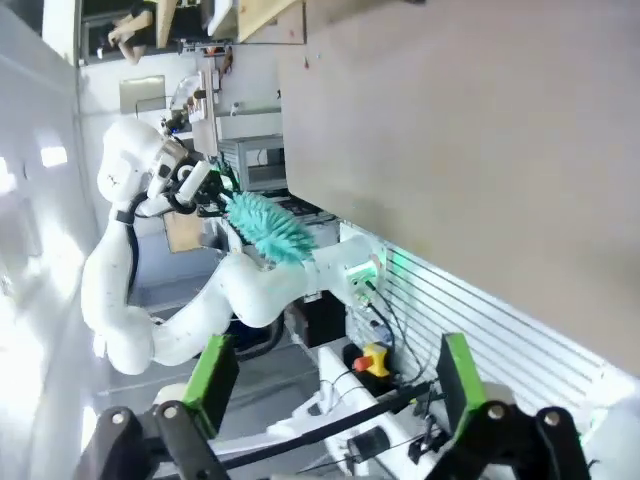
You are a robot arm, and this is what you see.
Prompt: Of the point at (x=277, y=292) and the point at (x=399, y=104), which has the smaller depth?
Response: The point at (x=399, y=104).

Prompt: Looking at this photo, is the point at (x=547, y=293) or the point at (x=252, y=221) farther from where the picture was taken?
Response: The point at (x=252, y=221).

Prompt: Work out how far the point at (x=274, y=390) is from the camera's viewpoint.
Response: Roughly 156.5 inches.

Prompt: How far are the point at (x=124, y=203) and the point at (x=18, y=216) from each other?
Response: Roughly 118.4 inches.

